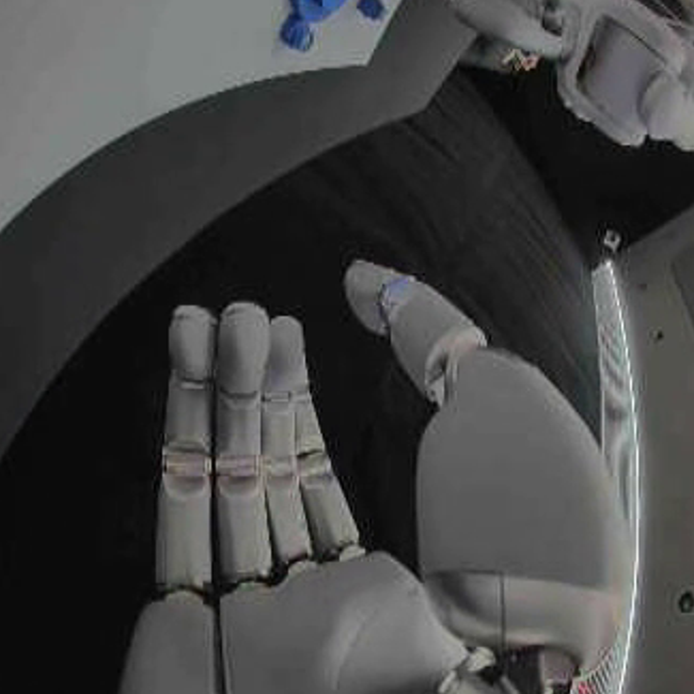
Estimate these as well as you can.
Q: More than 4 in between the camera and the spot at pixel (159, 195)? (Y/N)
A: Y.
Q: the spot at pixel (144, 133) or the spot at pixel (263, 77) nearer to camera
A: The spot at pixel (144, 133).
Q: From this vantage point, how far off is the spot at pixel (135, 216)? A rough figure will do.
A: Roughly 8 in.
Q: What distance is the spot at pixel (312, 75) from the camera at? A rough figure will do.
A: Roughly 10 in.
Q: Compute the depth of the spot at pixel (188, 186) in camera coordinates. A rough figure will do.
A: Roughly 9 in.
Q: how far the spot at pixel (188, 186) from the spot at pixel (263, 77)
A rough figure will do.
A: Roughly 4 in.
